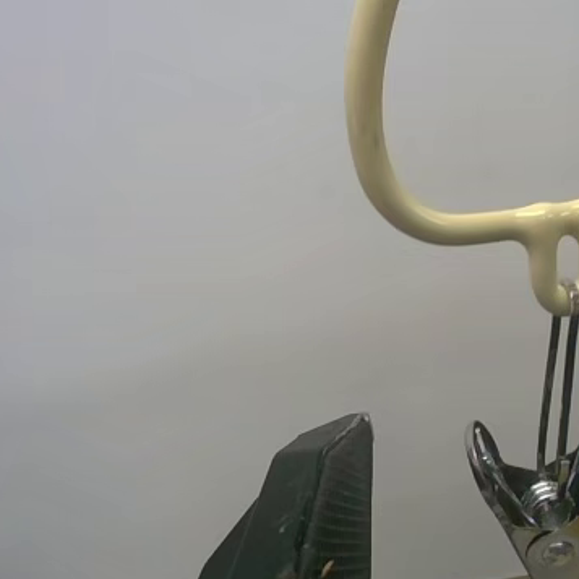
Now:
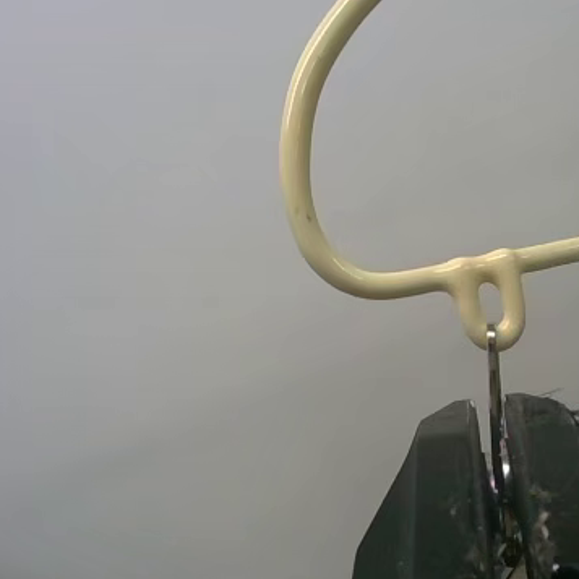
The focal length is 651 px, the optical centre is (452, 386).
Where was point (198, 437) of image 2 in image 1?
[129, 408]
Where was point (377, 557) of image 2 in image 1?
on the gripper
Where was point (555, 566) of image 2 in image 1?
on the gripper
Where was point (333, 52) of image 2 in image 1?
moved
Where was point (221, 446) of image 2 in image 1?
[153, 422]
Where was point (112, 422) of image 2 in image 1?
[34, 376]
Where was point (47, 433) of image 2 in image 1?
out of view
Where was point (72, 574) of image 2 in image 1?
out of view
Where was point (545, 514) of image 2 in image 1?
on the gripper
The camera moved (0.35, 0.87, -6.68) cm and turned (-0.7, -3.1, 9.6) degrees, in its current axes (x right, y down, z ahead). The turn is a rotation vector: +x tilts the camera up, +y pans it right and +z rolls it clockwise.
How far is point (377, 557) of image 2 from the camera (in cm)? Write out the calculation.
Same point in image 1: it moves with the camera, so can't triangulate
Depth ≈ 7.0 cm
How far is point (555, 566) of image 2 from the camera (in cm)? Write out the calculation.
Same point in image 1: it moves with the camera, so can't triangulate
Depth ≈ 6.5 cm
